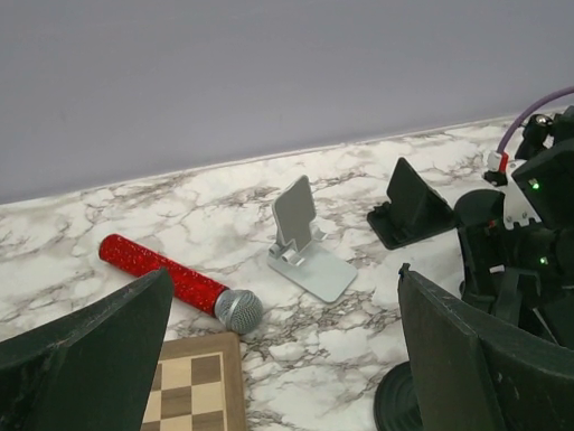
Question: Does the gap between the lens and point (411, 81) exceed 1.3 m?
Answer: no

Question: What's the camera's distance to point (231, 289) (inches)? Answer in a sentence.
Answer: The range from the camera to point (231, 289) is 20.5 in.

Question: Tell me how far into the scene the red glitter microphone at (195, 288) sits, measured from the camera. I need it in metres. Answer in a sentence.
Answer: Looking through the camera, the red glitter microphone at (195, 288) is about 0.523 m away.

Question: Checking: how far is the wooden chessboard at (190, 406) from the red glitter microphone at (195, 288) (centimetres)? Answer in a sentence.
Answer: The distance of the wooden chessboard at (190, 406) from the red glitter microphone at (195, 288) is about 13.6 cm.

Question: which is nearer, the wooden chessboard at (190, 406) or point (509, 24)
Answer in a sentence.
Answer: Looking at the wooden chessboard at (190, 406) and point (509, 24), what sits nearer the lens is the wooden chessboard at (190, 406).

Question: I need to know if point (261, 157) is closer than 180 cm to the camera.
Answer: yes

